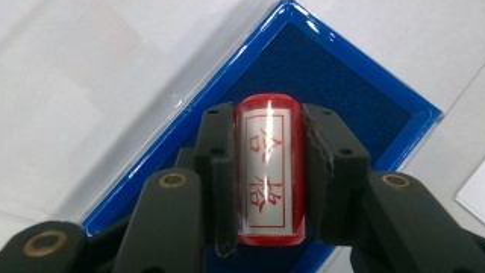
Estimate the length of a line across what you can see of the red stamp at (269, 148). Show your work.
Real size ≈ 4.8 cm
Endpoints: (269, 93), (269, 244)
Apparent size = 244 − 93 = 151 px
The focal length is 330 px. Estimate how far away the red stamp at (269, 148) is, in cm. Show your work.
Depth = focal length × real size ÷ apparent size = 330 × 4.8 ÷ 151 = 10.5 cm
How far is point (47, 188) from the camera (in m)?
0.148
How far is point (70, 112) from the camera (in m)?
0.153
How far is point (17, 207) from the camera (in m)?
0.147
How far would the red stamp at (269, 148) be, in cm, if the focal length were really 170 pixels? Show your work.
Depth = focal length × real size ÷ apparent size = 170 × 4.8 ÷ 151 = 5.4 cm
